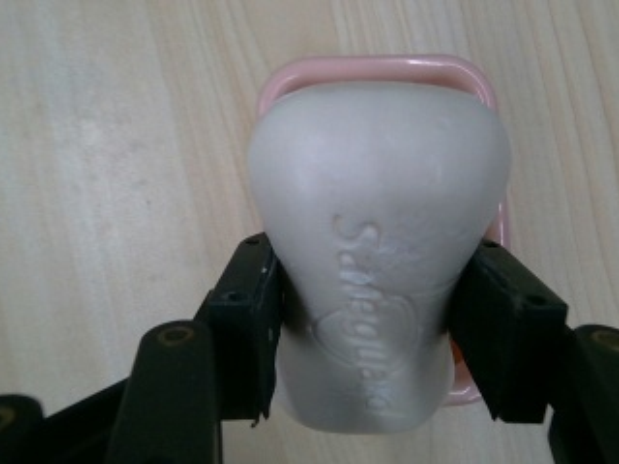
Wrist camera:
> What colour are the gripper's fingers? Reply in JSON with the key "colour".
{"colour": "black"}
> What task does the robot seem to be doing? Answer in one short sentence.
The gripper seems to be picking up a bar of soap or putting it down.
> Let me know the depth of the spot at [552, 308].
6.6 centimeters
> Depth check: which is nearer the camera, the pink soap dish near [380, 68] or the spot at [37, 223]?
the pink soap dish near [380, 68]
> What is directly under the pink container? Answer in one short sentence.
The pink container is on a pale wood-grain surface.
